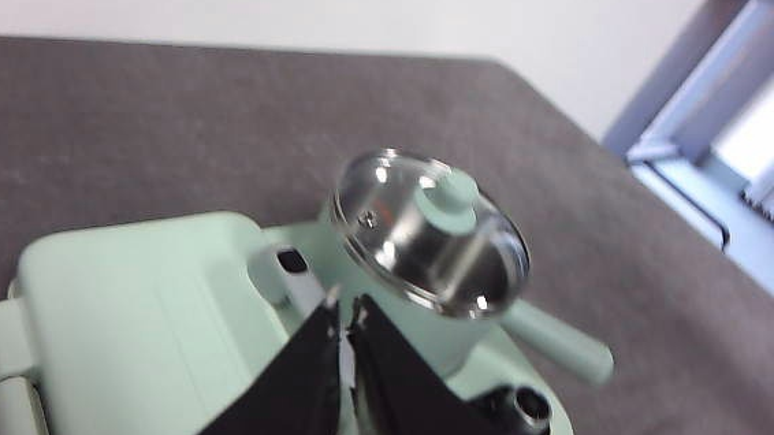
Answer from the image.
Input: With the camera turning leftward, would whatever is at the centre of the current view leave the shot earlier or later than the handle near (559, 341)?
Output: later
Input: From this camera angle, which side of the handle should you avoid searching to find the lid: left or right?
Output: right
